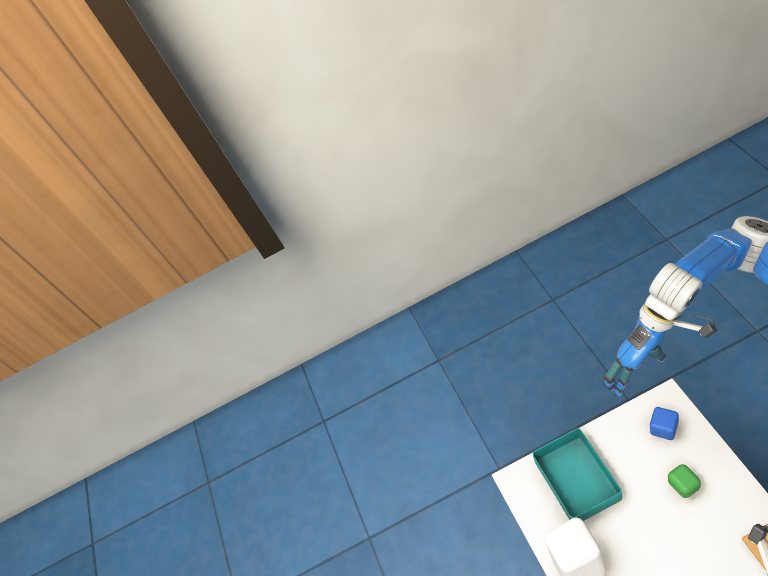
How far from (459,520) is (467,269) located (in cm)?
101.5

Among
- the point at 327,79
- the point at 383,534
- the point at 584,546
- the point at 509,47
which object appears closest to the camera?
the point at 584,546

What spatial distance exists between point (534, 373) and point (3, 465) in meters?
2.018

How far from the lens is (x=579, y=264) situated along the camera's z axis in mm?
2810

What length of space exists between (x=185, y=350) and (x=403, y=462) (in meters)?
0.897

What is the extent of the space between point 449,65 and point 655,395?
115.4 cm

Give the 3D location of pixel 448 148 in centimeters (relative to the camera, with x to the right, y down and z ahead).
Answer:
(22.0, -47.6, 243.0)

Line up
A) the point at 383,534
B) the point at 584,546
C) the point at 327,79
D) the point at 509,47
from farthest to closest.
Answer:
the point at 383,534 → the point at 509,47 → the point at 327,79 → the point at 584,546

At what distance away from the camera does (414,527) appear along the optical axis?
239.1 centimetres

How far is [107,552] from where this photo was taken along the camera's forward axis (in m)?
2.685

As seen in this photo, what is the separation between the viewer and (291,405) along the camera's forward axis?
9.272ft

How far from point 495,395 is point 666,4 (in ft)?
4.748

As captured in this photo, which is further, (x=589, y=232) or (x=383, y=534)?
(x=589, y=232)

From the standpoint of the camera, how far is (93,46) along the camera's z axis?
153.6 centimetres

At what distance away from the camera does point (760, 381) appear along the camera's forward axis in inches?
91.80

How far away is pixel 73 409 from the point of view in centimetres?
262.1

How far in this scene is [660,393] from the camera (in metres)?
1.722

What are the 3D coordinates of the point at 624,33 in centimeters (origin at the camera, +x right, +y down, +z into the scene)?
(80.1, -84.7, 237.1)

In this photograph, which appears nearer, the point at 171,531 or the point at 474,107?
the point at 474,107

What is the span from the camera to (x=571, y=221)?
294.6cm

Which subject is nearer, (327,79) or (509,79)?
(327,79)

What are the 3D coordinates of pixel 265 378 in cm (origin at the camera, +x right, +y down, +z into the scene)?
(-48.4, 37.0, 291.2)

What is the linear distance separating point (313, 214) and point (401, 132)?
1.322 feet
